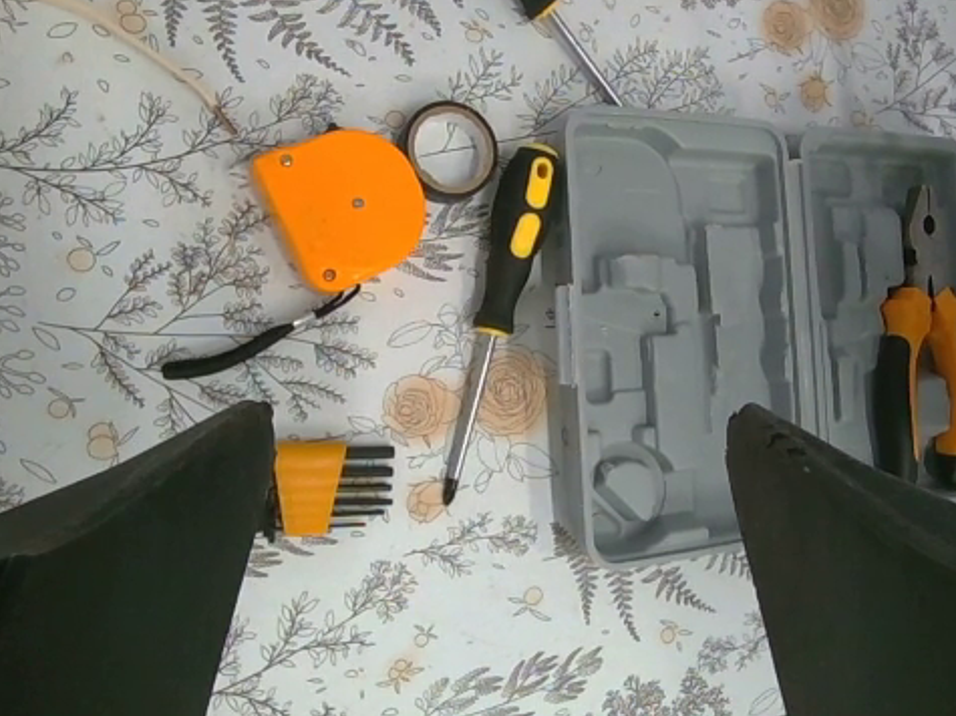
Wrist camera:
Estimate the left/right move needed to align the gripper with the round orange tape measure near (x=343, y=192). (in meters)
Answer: 0.063 meters to the left.
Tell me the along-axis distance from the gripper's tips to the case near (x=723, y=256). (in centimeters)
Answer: 18.0 centimeters.
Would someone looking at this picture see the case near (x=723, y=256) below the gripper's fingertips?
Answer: No.
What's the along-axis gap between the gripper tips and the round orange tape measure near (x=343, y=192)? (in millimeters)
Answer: 151 millimeters.
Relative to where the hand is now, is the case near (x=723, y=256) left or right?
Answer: Right.
